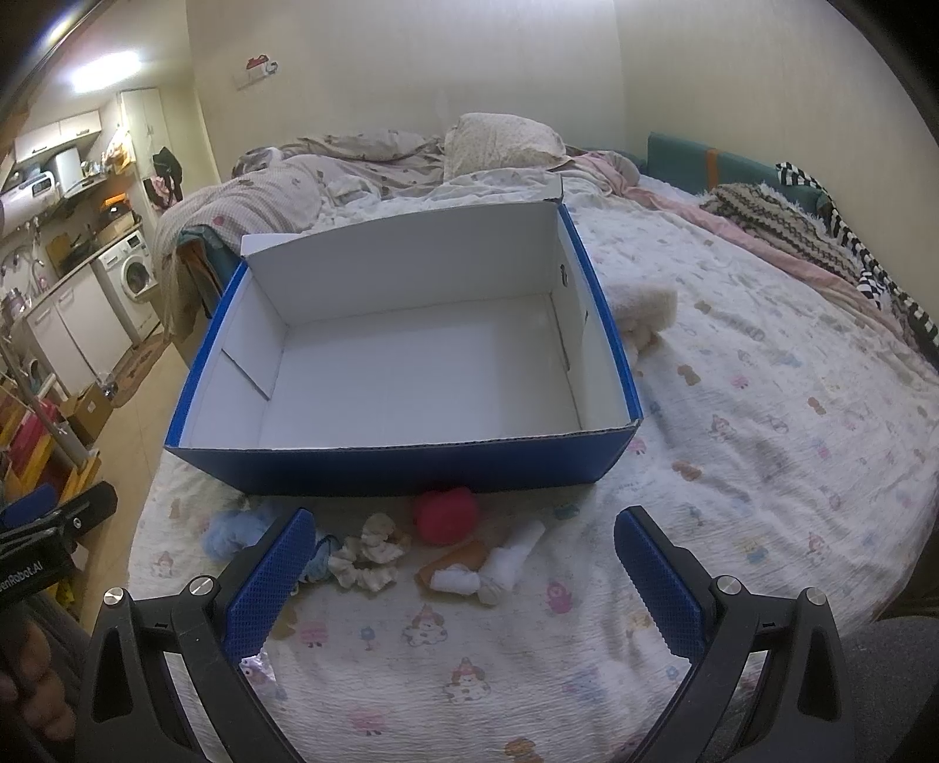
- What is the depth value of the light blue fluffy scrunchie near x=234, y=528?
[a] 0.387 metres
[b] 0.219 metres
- b
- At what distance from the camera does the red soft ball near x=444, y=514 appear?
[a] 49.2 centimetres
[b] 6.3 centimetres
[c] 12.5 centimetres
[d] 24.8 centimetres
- d
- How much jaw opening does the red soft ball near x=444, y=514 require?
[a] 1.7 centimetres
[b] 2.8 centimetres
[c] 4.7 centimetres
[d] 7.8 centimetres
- c
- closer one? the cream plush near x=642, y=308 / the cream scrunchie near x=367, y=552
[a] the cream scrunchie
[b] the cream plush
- a
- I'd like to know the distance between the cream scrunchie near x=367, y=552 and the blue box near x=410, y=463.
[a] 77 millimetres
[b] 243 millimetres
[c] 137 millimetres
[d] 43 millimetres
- a
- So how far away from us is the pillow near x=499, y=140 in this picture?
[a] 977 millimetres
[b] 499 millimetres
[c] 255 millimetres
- a
